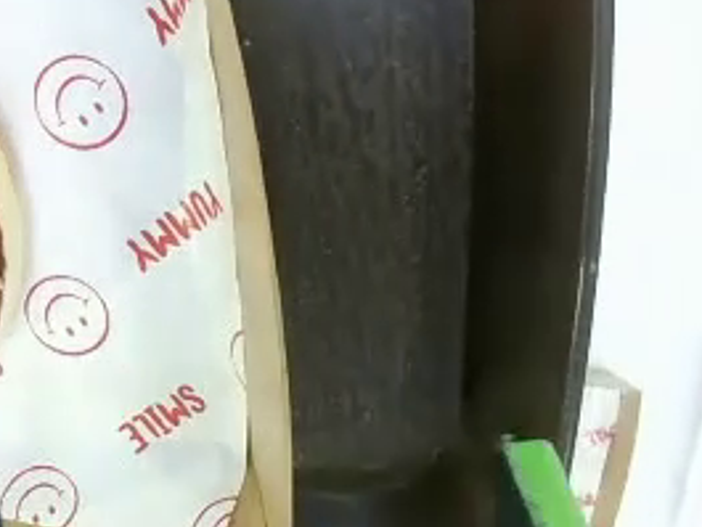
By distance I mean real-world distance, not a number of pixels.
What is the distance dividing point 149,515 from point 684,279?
1.047ft

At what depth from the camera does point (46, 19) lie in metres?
0.136

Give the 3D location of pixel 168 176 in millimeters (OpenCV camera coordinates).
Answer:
(-28, -14, 147)

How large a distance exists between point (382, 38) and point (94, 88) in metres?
0.052

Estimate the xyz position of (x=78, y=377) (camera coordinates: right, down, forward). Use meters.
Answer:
(-0.046, 0.020, 0.158)

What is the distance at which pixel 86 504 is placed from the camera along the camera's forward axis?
170 mm

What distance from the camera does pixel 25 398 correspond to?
6.28 inches

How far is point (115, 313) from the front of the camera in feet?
0.507

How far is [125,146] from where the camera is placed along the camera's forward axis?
0.472 feet

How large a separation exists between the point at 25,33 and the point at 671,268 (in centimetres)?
34.8

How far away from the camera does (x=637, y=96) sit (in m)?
0.389

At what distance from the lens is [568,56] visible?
142 millimetres

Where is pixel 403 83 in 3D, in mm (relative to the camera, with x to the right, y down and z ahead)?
(10, -31, 167)

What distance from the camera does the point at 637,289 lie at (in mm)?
427

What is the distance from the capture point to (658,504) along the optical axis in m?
0.477
